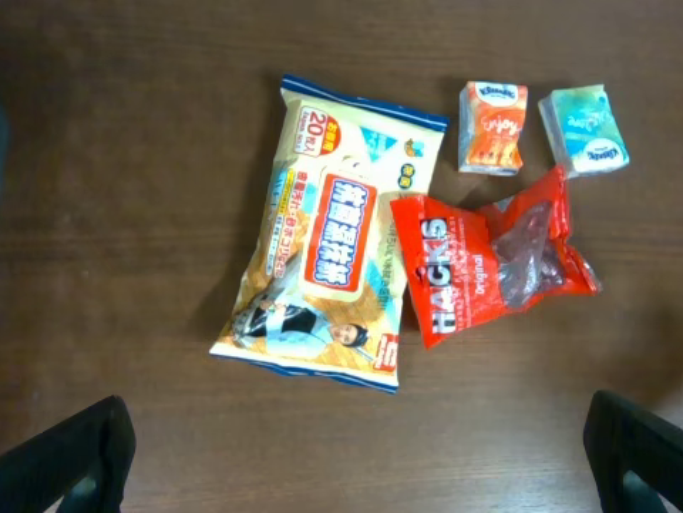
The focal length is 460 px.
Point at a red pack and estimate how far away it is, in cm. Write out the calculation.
Pixel: (490, 258)
Endpoints: (407, 275), (569, 222)
Span in the image = √((569 - 407)² + (275 - 222)²) = 170 px
Actual span ≈ 12.4 cm
Distance = focal length · actual span / span in the image = 460 · 12.4 / 170 = 33.6 cm
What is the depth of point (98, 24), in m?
0.376
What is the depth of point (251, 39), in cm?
39.3
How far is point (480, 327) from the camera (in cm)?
38.2
